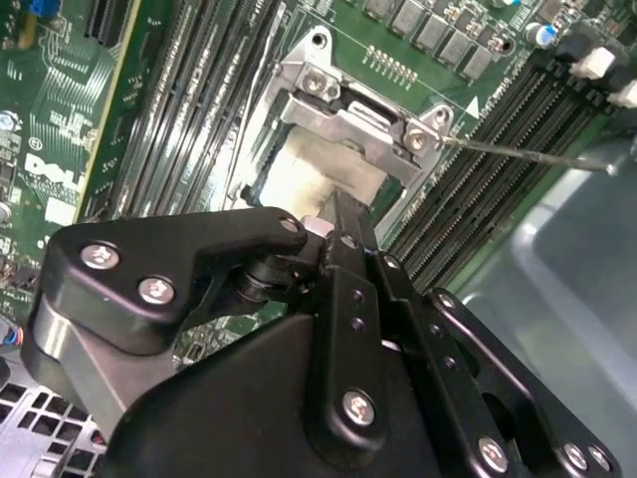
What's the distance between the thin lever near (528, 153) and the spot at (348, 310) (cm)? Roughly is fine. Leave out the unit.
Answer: 12
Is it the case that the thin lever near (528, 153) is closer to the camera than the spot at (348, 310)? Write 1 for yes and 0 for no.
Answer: 0
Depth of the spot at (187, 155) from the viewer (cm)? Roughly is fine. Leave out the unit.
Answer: 16
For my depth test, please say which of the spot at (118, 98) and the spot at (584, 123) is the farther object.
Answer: spot at (584, 123)
